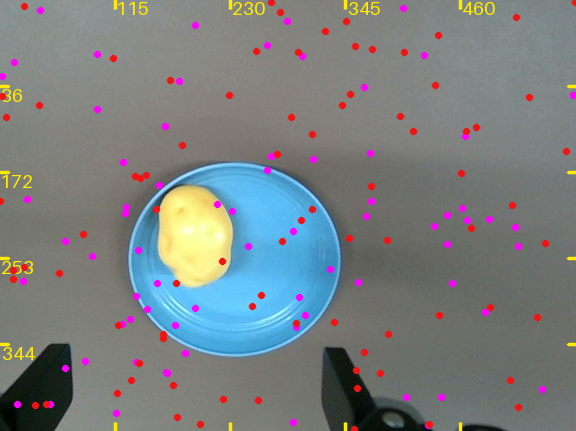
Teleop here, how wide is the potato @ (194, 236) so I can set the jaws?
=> approx. 6.5 centimeters
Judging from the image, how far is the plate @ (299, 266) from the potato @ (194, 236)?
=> approx. 11.8 centimeters
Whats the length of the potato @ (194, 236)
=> approx. 9.1 centimeters
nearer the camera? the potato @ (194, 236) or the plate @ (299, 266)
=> the potato
